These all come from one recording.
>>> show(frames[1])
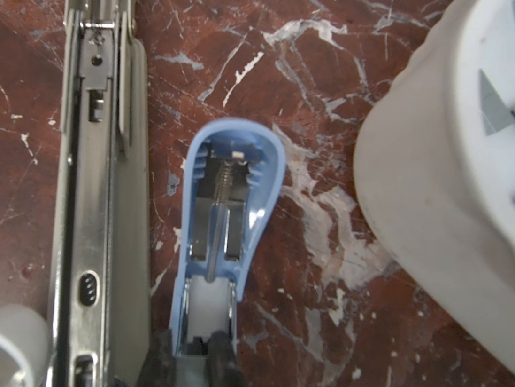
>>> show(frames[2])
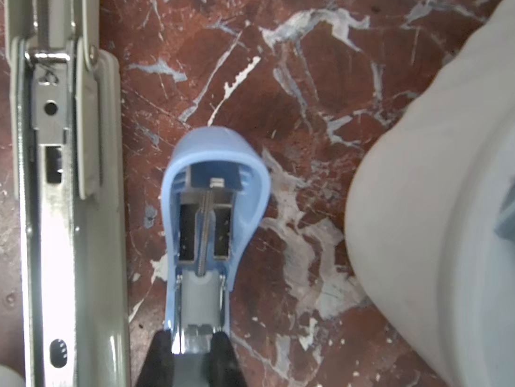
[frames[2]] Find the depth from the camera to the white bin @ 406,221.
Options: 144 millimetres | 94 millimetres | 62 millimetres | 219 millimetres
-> 94 millimetres
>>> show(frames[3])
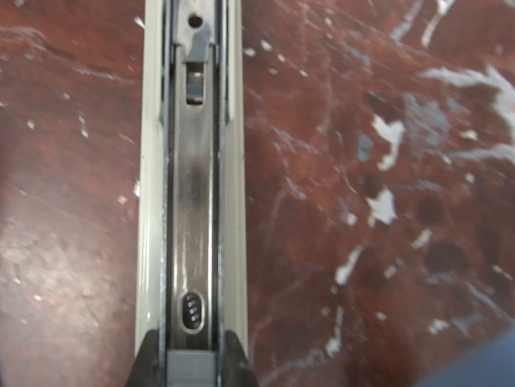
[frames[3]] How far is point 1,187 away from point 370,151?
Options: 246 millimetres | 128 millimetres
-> 128 millimetres
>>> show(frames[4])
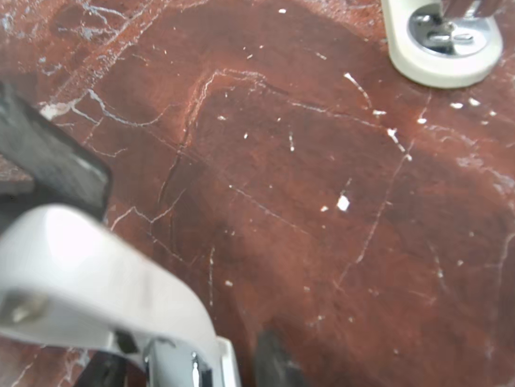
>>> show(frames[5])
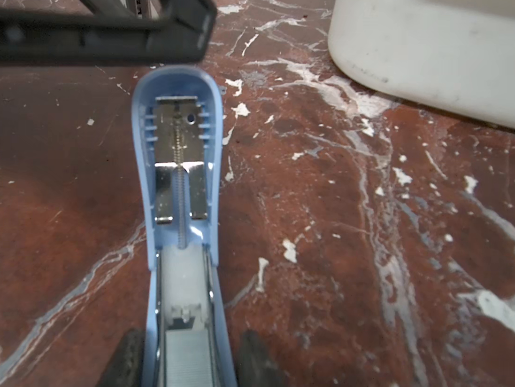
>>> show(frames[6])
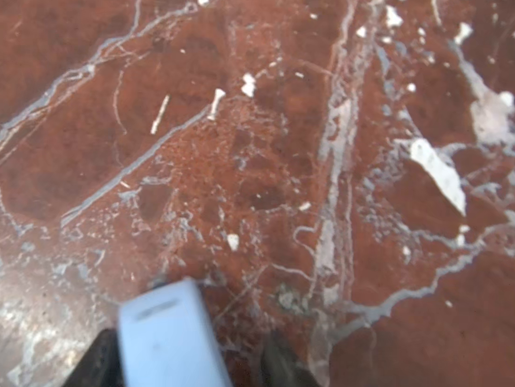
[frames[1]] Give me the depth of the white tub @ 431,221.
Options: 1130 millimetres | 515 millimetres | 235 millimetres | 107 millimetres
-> 107 millimetres
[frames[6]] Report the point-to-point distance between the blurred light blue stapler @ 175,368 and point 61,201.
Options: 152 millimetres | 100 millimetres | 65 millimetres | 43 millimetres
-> 65 millimetres
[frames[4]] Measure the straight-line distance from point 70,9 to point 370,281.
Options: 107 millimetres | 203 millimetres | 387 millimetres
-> 203 millimetres
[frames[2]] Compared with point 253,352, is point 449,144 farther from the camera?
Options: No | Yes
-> No
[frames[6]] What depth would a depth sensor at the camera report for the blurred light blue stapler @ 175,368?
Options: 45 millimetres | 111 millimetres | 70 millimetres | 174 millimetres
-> 70 millimetres
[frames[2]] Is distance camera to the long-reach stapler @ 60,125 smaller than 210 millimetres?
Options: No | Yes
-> Yes
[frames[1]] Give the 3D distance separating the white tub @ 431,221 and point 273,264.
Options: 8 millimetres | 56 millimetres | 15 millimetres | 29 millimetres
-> 56 millimetres
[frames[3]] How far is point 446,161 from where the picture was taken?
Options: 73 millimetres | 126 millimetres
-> 126 millimetres
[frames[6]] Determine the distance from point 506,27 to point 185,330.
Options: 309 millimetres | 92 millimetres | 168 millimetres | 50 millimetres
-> 168 millimetres
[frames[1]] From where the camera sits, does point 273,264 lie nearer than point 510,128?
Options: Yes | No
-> Yes
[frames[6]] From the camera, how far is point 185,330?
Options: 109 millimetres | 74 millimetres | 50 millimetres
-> 74 millimetres
